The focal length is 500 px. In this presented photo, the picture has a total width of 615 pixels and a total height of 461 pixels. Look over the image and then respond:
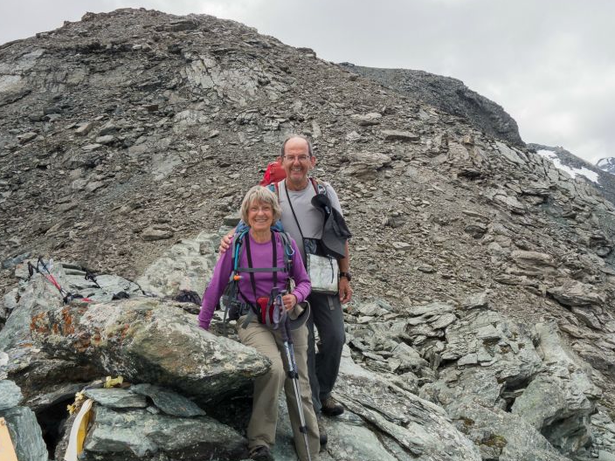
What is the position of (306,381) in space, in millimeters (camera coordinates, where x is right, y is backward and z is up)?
(-13, -4483, -1359)

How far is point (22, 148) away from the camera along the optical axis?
66.7 feet

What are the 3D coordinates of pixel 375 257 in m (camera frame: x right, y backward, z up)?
(1.88, -13.97, -0.75)

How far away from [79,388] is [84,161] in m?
16.3

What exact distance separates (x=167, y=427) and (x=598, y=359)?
10446 mm

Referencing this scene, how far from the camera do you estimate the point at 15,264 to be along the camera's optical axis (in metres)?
14.3

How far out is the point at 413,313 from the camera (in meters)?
11.7

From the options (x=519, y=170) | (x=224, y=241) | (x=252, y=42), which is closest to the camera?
(x=224, y=241)

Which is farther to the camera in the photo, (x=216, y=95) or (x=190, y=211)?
(x=216, y=95)

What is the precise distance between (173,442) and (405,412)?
10.7 feet

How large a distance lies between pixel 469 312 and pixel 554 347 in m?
2.03

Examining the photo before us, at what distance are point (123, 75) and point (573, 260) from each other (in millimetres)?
20372

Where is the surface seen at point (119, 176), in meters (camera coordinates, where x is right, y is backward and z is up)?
(-6.84, -18.14, 1.94)

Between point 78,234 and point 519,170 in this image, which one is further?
point 519,170

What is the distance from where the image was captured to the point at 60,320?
188 inches

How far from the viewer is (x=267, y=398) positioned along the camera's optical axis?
162 inches

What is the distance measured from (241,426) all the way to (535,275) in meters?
11.4

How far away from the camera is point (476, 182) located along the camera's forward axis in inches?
691

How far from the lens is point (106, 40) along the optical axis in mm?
25738

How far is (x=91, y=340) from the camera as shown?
427cm

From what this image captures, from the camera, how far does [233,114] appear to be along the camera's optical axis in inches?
814

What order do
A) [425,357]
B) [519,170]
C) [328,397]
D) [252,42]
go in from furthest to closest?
[252,42] → [519,170] → [425,357] → [328,397]

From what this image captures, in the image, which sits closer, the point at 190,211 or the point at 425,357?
the point at 425,357
